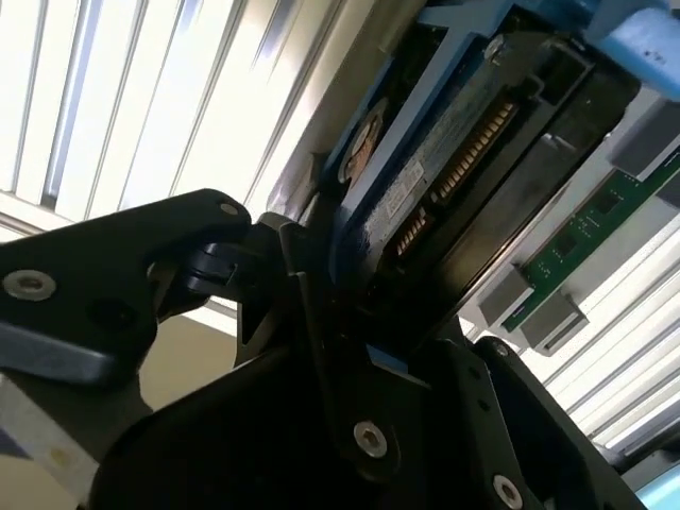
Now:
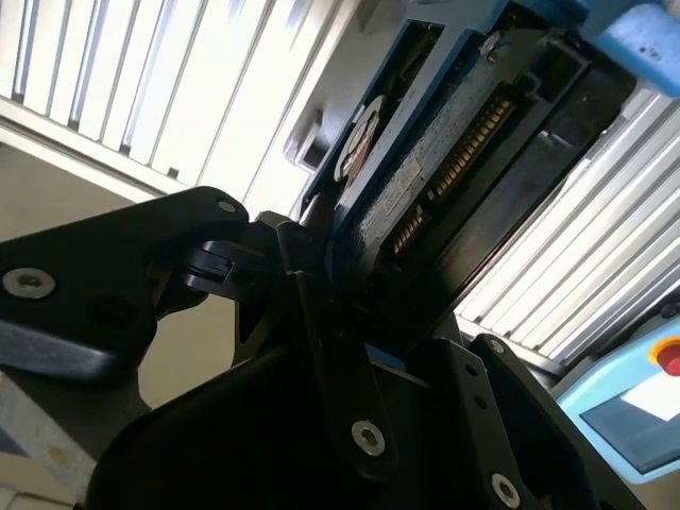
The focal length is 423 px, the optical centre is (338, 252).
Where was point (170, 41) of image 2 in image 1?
[97, 60]
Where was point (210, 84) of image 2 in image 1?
[159, 119]
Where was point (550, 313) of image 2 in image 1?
[609, 399]
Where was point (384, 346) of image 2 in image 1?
moved
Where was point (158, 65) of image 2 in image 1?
[84, 93]
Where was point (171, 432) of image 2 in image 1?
on the gripper
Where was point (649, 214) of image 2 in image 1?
out of view
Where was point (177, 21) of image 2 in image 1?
[105, 31]
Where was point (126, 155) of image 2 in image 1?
[52, 212]
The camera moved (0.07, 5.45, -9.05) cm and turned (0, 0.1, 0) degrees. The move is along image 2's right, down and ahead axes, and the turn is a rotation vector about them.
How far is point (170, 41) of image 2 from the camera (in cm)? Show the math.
In image 1: (97, 60)
Lens distortion: small
Without the rotation = (97, 60) rotated by (0, -0.1, 0) degrees = (96, 60)
Shift in x = 96 − 170 = -74 px
Pixels from centre = 96 − 338 = -242 px
Depth = (focal length × move right − pixels from centre × move ahead) / shift = (423 × 0.07 − (-242) × (-9.05)) / (-74) = (29.61 − 2190.1) / (-74) = -2160.49 / (-74) = 29.2 cm
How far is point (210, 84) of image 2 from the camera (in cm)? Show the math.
In image 1: (159, 119)
Lens distortion: small
Without the rotation = (159, 119) rotated by (0, -0.1, 0) degrees = (158, 119)
Shift in x = 158 − 210 = -52 px
Pixels from centre = 158 − 338 = -180 px
Depth = (focal length × move right − pixels from centre × move ahead) / shift = (423 × 0.07 − (-180) × (-9.05)) / (-52) = (29.61 − 1629) / (-52) = -1599.39 / (-52) = 30.8 cm
